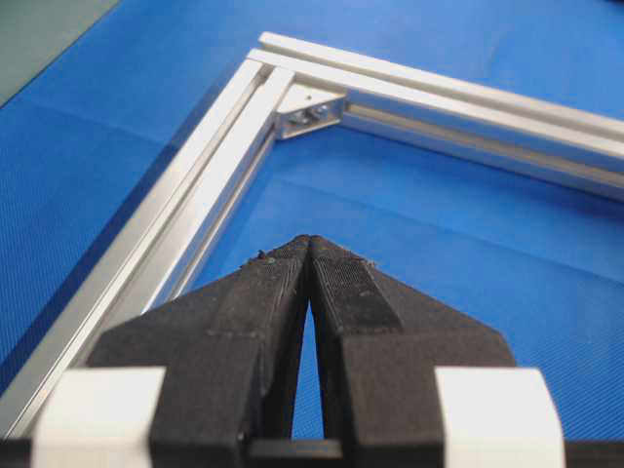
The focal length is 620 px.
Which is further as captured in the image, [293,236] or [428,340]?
[293,236]

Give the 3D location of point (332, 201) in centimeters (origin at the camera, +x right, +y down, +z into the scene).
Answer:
(1.6, -1.4, 31.0)

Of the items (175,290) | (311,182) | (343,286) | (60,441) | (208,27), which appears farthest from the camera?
(208,27)

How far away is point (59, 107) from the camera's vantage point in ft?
1.127

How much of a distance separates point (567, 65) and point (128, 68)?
280mm

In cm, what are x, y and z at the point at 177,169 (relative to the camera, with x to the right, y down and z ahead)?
(-5.5, -2.7, 27.9)

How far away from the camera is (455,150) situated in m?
0.334

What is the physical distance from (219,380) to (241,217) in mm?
230

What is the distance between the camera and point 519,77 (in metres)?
0.392

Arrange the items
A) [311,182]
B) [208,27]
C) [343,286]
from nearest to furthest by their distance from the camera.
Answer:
1. [343,286]
2. [311,182]
3. [208,27]

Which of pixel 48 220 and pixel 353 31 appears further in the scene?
pixel 353 31

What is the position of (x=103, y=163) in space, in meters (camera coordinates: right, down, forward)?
(-0.101, -0.034, 0.317)

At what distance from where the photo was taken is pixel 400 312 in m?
0.088

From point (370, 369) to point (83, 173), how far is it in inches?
10.68

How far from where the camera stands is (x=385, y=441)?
6.2 cm

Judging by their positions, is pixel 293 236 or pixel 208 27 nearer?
pixel 293 236

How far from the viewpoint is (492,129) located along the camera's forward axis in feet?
1.058

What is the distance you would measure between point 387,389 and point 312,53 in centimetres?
30.4

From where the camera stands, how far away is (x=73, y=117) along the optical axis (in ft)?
1.112

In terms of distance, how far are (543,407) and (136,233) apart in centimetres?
20.7

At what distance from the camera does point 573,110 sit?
327 millimetres

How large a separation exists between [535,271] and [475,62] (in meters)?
0.168

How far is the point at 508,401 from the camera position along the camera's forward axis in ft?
0.217
